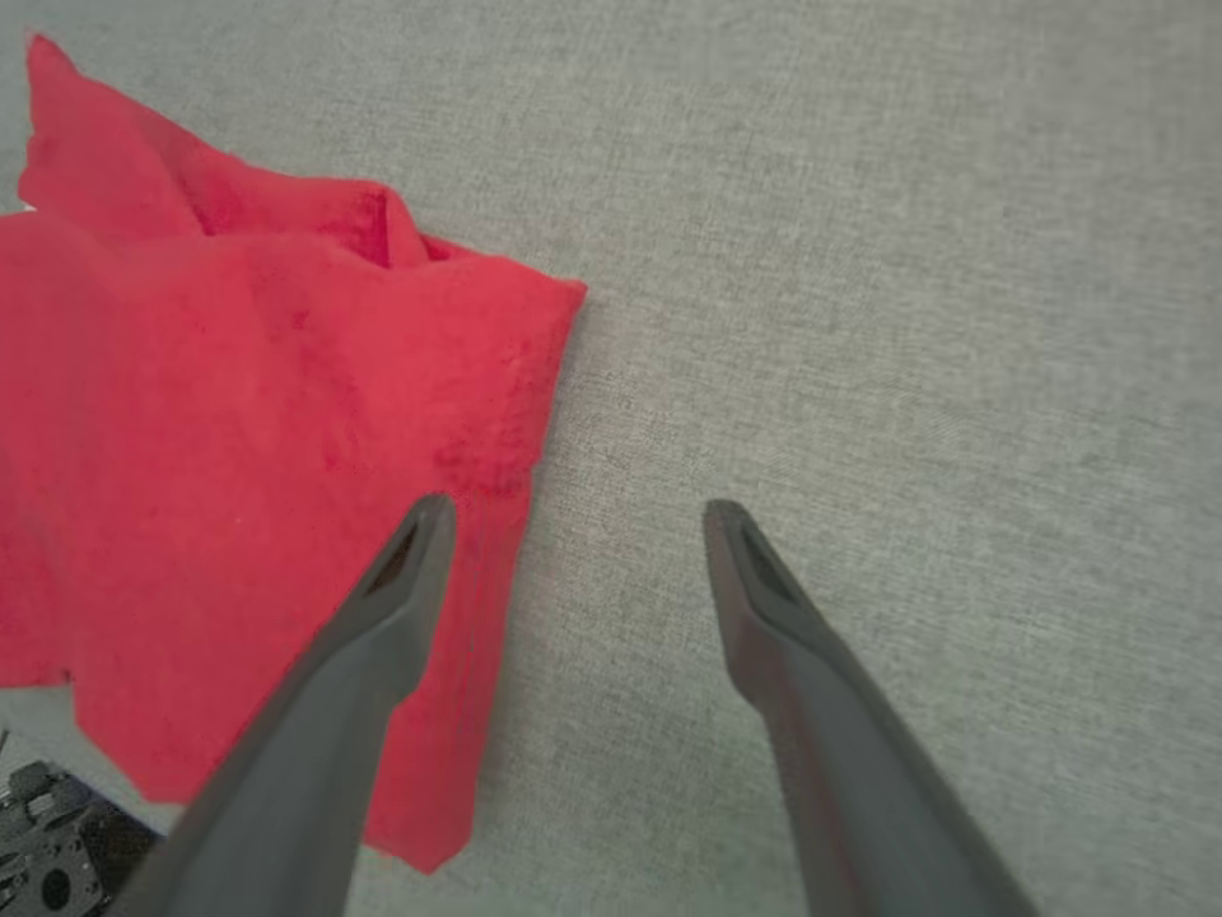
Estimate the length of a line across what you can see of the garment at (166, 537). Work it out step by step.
True size ≈ 16.0 cm
Endpoints: (109, 754), (263, 171)
Apparent size = √((263 - 109)² + (754 - 171)²) = 603 px
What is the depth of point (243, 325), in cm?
14.7
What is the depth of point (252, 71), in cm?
21.8
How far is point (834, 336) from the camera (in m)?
0.149
